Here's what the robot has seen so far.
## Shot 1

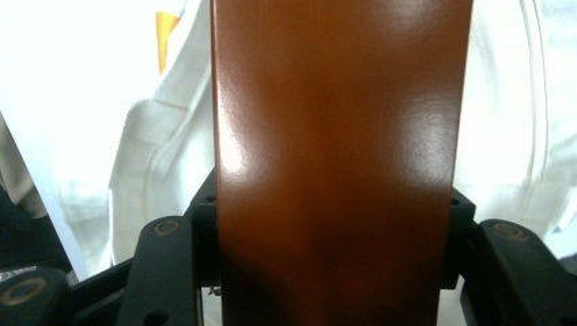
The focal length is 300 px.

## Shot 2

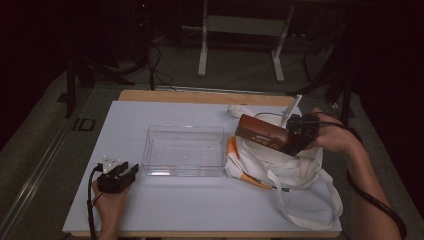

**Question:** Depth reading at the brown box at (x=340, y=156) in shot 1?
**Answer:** 6.8 cm

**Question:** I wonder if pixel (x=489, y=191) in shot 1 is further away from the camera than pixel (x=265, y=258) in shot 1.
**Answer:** Yes

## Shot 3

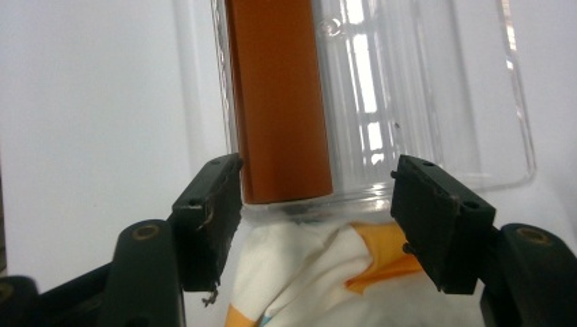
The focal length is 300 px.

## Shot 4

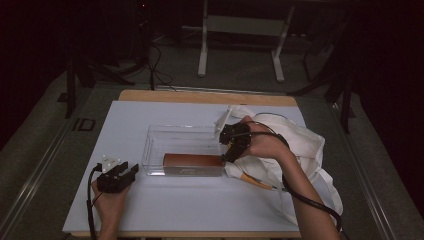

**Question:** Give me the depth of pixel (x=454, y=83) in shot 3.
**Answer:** 23.6 cm

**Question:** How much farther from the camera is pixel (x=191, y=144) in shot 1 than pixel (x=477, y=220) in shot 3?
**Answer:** 13.1 cm

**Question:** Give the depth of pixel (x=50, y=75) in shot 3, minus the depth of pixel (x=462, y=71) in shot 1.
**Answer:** 14.7 cm

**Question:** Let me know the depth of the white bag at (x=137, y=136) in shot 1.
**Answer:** 14.8 cm

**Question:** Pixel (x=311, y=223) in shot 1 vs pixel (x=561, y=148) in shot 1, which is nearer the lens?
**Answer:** Pixel (x=311, y=223) in shot 1

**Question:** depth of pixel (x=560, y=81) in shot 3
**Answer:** 24.5 cm

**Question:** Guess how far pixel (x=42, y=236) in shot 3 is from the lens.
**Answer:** 20.3 cm

